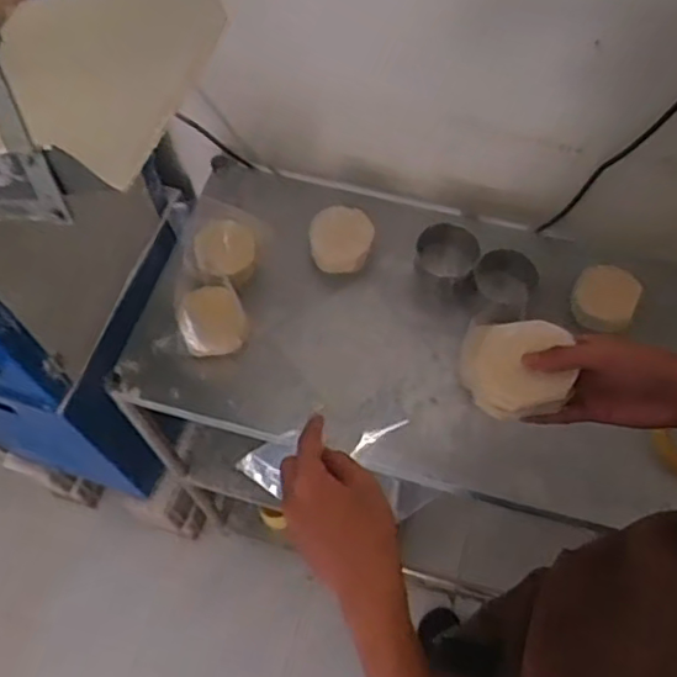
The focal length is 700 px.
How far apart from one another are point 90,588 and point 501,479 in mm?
1056

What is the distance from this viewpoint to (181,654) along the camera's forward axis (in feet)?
4.79

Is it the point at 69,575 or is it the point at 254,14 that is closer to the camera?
the point at 254,14

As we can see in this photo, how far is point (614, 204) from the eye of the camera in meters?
0.89

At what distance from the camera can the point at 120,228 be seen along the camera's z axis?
1.01 m

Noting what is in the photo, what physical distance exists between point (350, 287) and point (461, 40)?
33.9 centimetres

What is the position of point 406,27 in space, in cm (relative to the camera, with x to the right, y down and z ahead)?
(7.1, -32.4, 72.8)

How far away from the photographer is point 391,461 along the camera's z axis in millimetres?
823

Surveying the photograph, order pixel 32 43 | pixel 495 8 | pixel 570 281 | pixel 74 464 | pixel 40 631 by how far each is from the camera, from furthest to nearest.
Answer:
pixel 40 631 > pixel 74 464 > pixel 570 281 > pixel 32 43 > pixel 495 8

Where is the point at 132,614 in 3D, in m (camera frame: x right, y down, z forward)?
(-0.432, 0.580, 1.483)

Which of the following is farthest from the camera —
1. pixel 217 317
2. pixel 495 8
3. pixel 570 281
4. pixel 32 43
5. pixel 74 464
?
pixel 74 464

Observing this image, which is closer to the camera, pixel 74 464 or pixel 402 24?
pixel 402 24

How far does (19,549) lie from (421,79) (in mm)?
1436

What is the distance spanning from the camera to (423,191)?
3.290 feet

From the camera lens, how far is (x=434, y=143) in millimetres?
908

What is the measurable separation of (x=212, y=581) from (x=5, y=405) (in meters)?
0.70

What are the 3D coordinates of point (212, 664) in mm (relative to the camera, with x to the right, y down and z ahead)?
(-259, 671, 1455)

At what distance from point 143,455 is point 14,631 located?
659 mm

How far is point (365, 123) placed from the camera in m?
0.90

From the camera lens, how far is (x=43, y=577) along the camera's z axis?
1.61 meters

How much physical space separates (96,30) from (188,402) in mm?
419

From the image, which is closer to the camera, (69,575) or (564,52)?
(564,52)

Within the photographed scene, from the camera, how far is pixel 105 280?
1.00m
